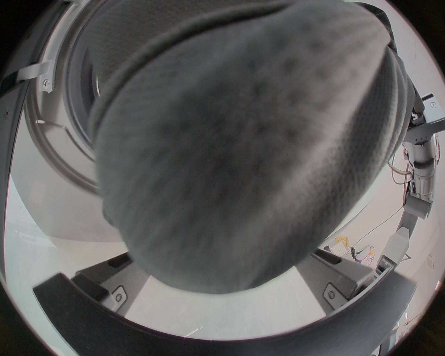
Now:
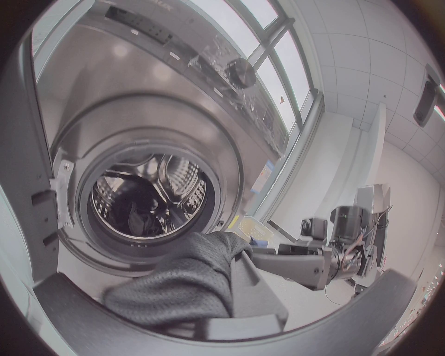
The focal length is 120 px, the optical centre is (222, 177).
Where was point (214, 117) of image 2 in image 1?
out of view
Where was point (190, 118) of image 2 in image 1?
out of view
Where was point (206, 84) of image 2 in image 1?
out of view
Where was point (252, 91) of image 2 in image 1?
out of view
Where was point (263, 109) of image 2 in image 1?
out of view
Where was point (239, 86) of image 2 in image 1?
out of view
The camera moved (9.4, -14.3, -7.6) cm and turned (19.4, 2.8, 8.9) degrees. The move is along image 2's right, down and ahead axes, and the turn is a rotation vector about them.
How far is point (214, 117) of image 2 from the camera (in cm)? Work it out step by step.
Same point in image 1: out of view, so can't triangulate
Estimated depth ≈ 20.0 cm
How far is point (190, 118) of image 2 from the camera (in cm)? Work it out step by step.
Same point in image 1: out of view, so can't triangulate
Estimated depth ≈ 18.3 cm
